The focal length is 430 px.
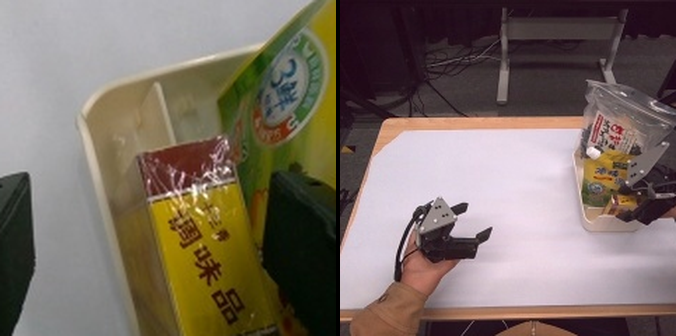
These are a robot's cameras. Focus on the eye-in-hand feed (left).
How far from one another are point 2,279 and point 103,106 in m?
0.119

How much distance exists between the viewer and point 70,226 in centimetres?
21.8

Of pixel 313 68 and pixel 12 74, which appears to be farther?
pixel 12 74

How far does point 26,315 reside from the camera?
0.206 m

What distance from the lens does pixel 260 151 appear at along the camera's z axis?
165 millimetres

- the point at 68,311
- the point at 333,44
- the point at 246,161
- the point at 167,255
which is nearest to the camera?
the point at 167,255

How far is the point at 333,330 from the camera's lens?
3.02 inches

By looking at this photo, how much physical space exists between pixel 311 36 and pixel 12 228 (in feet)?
0.374

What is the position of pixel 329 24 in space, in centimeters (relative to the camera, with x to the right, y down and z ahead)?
(4.8, -4.4, 13.8)

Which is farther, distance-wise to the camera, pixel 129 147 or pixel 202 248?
pixel 129 147

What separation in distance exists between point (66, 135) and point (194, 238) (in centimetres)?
13.7

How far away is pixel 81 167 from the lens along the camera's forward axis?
0.224 meters

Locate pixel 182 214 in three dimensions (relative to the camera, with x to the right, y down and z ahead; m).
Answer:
(0.003, 0.011, 0.107)

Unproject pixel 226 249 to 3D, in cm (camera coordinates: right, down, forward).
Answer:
(1.4, 2.0, 10.8)

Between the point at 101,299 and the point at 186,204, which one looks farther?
the point at 101,299

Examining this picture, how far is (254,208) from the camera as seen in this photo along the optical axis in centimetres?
16.2

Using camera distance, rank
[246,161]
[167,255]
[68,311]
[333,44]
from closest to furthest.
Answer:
[167,255] < [333,44] < [246,161] < [68,311]

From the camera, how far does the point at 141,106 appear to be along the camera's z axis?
0.203 meters

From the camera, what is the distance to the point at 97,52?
0.772 ft

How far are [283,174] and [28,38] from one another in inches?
7.07

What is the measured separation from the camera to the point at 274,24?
26.1 centimetres

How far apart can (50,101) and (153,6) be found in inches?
3.19
